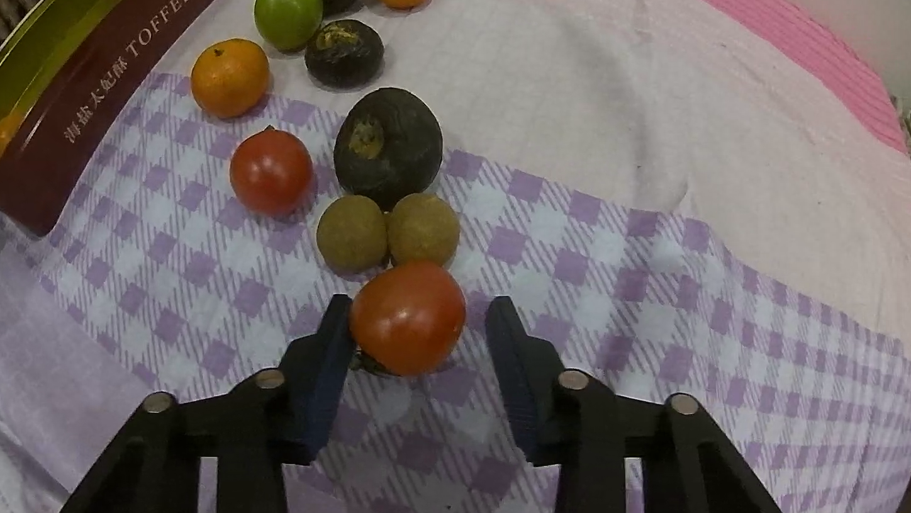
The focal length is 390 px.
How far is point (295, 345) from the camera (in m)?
0.089
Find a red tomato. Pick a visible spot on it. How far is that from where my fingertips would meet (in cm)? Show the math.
Where the fingertips would meet: at (423, 311), depth: about 12.9 cm
Red tomato: at (409, 316), depth: about 9.9 cm
Forward = object depth - fingertip depth = 9.9 - 12.9 = -3.0 cm
Right of the fingertips: about -0.4 cm
Down from the fingertips: about -0.7 cm
Straight-line distance = sqrt(forward^2 + right^2 + down^2) = sqrt((-3.0)^2 + (-0.4)^2 + (-0.7)^2) = 3.1 cm
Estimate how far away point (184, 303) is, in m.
0.124
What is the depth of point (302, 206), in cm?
14.2
